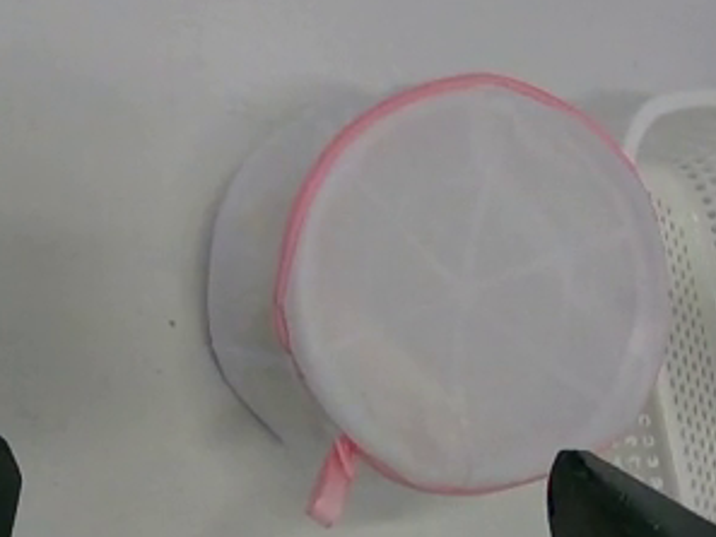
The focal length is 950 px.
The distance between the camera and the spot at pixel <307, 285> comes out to 33.7 cm.
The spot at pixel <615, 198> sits 38.1 cm from the camera.
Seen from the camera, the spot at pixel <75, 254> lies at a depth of 39.3 cm.
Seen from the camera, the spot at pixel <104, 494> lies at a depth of 38.0 cm.
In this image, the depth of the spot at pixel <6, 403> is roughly 36.1 cm.
